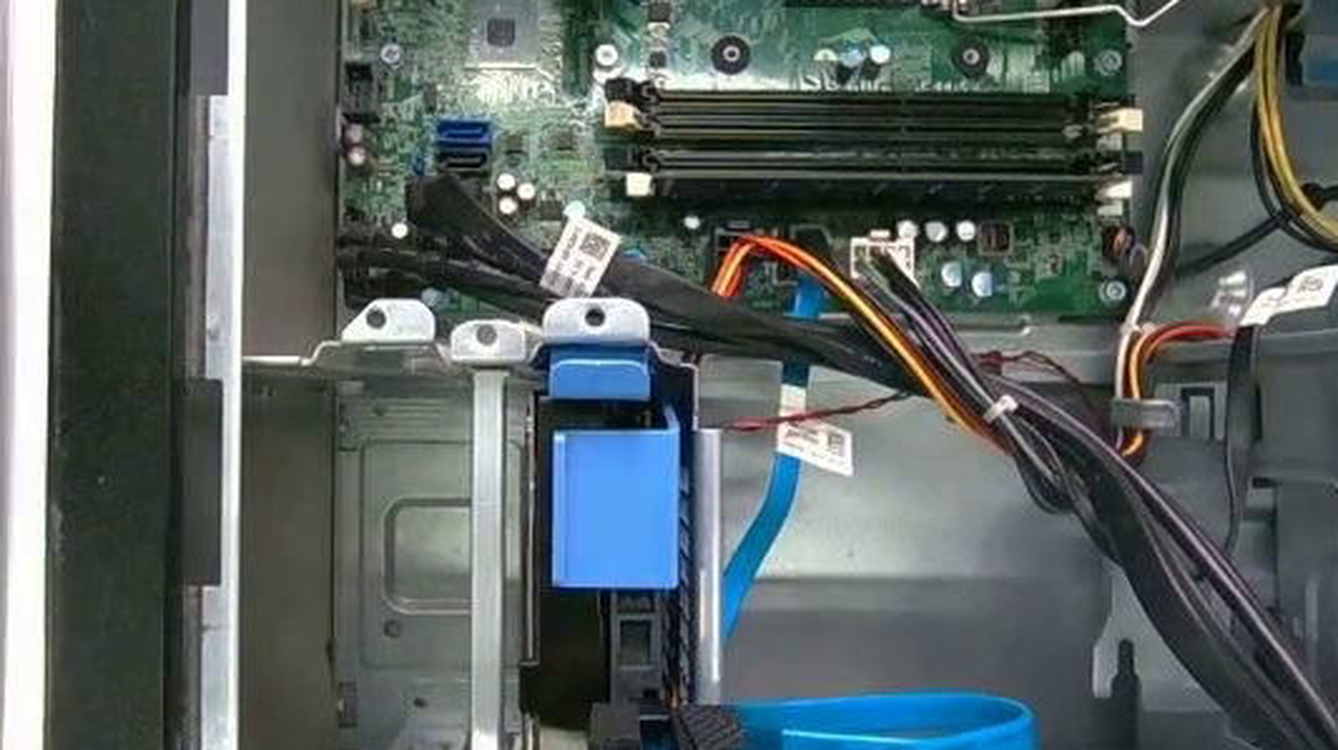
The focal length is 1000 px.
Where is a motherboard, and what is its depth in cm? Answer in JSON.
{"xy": [658, 3], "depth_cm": 31.0}
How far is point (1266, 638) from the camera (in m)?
0.21
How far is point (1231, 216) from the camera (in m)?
0.32
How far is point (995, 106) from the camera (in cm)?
30.4
